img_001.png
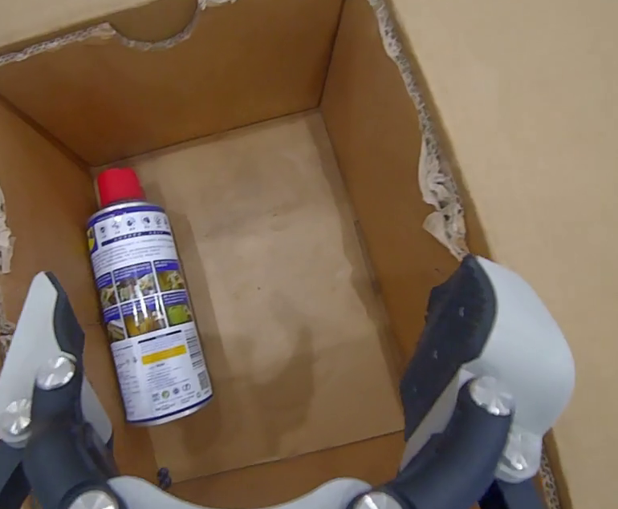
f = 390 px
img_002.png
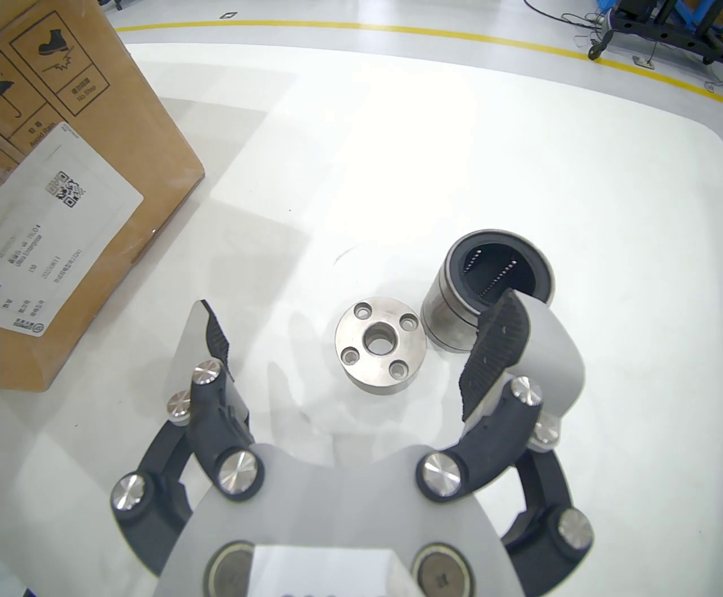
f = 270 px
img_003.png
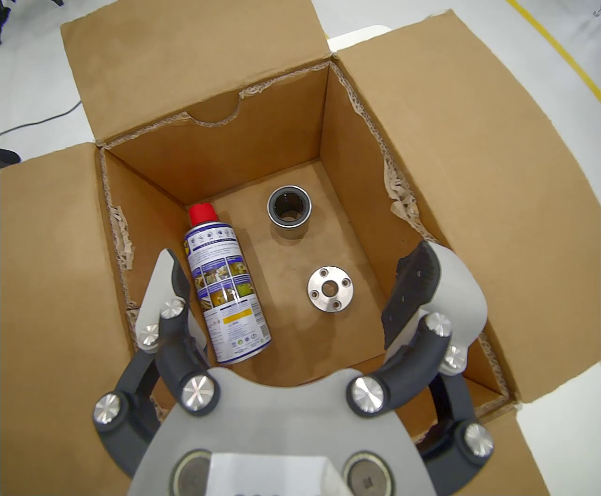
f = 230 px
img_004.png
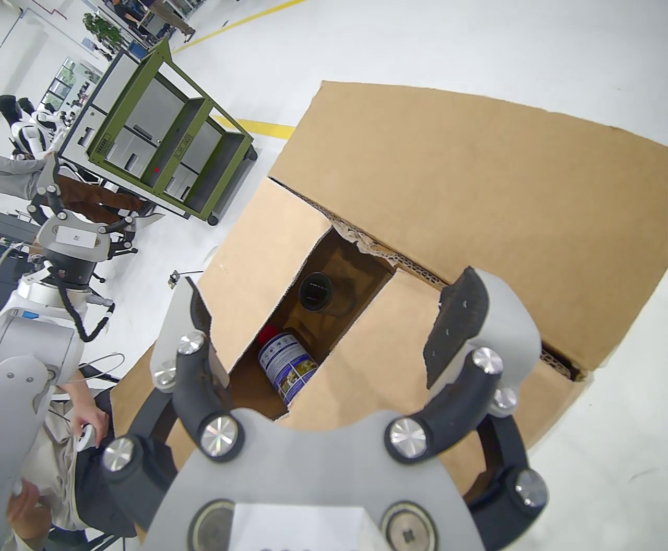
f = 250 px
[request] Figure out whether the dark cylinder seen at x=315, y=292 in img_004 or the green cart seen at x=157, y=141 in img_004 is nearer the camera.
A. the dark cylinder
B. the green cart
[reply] A
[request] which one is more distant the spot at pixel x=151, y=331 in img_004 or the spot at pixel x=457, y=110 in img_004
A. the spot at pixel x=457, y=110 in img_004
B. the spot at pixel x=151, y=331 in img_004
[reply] B
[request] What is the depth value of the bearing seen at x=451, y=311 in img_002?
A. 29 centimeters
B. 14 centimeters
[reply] B
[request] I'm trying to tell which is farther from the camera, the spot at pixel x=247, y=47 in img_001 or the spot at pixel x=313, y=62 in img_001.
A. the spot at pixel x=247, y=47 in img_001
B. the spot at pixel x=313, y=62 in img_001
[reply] B
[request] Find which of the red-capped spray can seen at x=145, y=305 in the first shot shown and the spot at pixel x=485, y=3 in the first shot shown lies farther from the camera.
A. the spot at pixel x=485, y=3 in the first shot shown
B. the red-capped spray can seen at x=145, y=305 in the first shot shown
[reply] B
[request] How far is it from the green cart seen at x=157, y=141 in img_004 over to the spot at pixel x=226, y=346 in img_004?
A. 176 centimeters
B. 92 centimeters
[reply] A
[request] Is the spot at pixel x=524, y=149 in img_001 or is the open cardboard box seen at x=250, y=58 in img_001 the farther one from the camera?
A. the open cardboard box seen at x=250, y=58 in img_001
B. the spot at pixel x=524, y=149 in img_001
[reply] A
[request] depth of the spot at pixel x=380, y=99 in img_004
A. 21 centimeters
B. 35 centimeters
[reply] A
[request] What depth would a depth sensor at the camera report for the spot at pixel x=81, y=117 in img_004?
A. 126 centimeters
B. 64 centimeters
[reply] A
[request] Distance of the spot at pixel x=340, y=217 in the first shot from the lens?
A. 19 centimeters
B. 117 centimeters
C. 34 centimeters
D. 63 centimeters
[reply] C
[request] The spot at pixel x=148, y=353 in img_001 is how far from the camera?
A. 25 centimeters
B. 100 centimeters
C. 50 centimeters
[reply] A
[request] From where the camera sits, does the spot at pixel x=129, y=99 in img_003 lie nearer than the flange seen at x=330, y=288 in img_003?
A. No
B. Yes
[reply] B
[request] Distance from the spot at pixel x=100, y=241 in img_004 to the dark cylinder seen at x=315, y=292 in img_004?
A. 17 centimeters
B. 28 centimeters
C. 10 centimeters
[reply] B
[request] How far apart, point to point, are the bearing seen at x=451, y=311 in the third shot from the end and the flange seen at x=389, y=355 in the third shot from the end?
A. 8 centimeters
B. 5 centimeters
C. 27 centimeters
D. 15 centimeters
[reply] B
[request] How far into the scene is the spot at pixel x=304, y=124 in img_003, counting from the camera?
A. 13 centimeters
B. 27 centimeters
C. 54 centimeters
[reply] B
